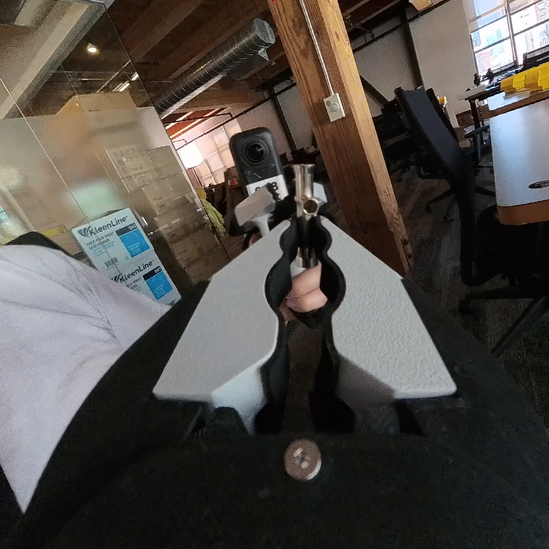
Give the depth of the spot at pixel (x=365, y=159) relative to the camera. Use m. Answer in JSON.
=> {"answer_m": 1.62}
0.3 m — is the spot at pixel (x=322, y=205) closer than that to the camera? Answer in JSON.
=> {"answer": true}
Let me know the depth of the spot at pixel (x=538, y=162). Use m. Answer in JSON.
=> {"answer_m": 0.52}
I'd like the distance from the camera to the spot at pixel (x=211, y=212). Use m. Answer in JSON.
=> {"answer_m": 3.71}
